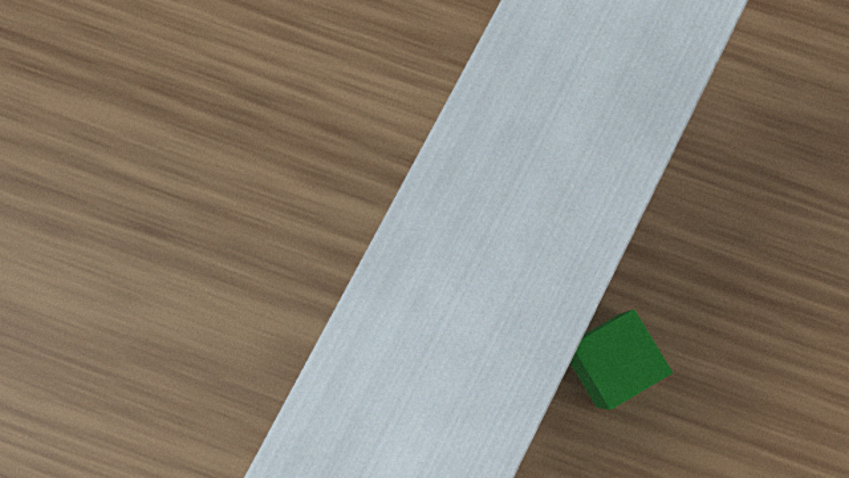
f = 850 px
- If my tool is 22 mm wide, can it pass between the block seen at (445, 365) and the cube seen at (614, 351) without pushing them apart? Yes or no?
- no
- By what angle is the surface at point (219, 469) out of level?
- approximately 0 deg
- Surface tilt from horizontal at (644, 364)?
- approximately 0 deg
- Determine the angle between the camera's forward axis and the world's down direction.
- approximately 9 deg
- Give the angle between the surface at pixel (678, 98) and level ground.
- approximately 0 deg
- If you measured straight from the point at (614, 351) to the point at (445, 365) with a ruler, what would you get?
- approximately 134 mm
